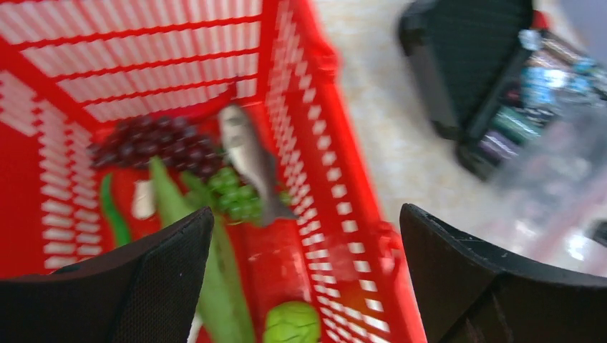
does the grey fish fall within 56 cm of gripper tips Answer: yes
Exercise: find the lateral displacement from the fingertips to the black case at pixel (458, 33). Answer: Around 21.9 cm to the right.
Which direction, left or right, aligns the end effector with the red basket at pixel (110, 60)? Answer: Going by the photo, left.
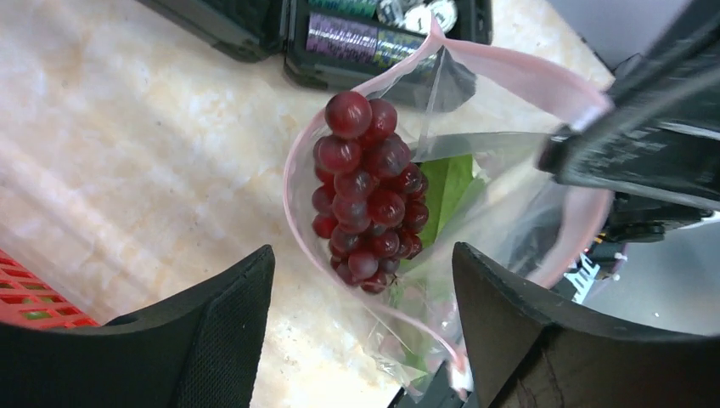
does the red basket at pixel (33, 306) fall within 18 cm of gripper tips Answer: no
